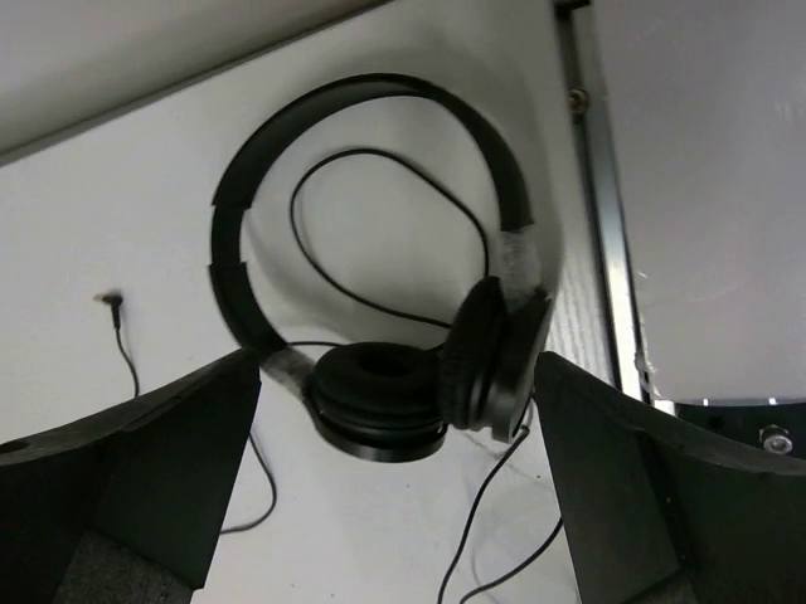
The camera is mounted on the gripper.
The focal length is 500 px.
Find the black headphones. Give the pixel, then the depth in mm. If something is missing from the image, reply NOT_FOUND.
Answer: 379,397, 213 millimetres
